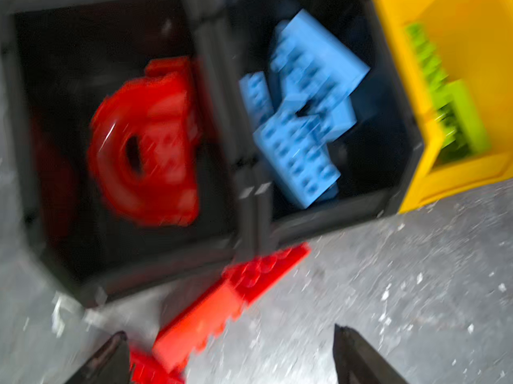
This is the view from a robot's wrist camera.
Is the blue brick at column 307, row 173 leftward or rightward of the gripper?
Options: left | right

right

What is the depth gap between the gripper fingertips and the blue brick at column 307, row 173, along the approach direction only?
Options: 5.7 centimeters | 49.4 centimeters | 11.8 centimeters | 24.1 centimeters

11.8 centimeters

